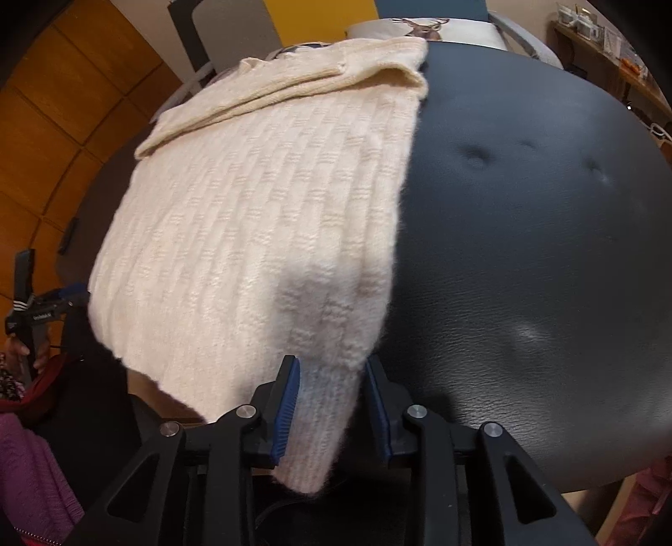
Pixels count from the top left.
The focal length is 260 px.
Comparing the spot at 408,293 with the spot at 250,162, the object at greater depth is the spot at 250,162.
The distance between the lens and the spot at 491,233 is 5 inches.
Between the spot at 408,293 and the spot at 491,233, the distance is 3 inches.
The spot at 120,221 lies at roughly 11 inches from the camera.
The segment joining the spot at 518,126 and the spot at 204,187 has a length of 12 inches.
